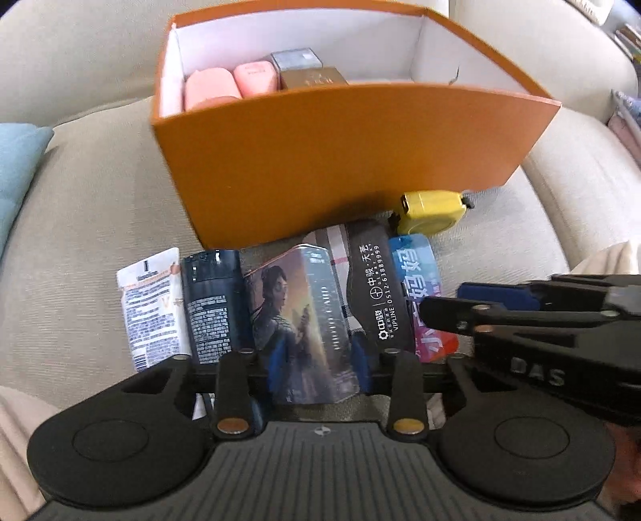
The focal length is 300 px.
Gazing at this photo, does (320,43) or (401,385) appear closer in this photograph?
(401,385)

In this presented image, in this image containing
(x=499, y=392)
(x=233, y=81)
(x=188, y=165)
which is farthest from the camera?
(x=233, y=81)

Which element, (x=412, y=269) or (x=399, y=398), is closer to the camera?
(x=399, y=398)

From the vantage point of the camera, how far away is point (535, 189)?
10.36 inches

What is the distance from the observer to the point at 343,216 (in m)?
0.205

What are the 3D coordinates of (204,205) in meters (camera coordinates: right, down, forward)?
(-0.060, -0.032, 0.146)

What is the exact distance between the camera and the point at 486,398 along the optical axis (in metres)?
0.065

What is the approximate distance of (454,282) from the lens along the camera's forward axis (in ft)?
0.668

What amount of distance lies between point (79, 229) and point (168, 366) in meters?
0.209

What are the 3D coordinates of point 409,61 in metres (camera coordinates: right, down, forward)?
(0.107, -0.250, 0.294)

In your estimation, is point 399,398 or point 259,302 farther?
point 259,302

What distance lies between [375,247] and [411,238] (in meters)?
0.029

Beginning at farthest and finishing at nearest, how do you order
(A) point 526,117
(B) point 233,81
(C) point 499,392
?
(B) point 233,81 → (A) point 526,117 → (C) point 499,392

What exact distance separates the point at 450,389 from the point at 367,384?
0.093ft

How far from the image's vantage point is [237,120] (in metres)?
0.106

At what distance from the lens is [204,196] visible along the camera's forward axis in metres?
0.140

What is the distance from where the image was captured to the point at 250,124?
111 mm

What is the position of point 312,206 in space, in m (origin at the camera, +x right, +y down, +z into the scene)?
(-0.006, -0.038, 0.182)

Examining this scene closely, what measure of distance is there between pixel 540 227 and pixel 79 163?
0.474 m

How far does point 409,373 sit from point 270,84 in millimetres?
249

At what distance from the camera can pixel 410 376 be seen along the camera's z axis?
8.4cm

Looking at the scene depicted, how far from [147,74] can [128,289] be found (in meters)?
0.351

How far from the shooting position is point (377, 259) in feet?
0.601
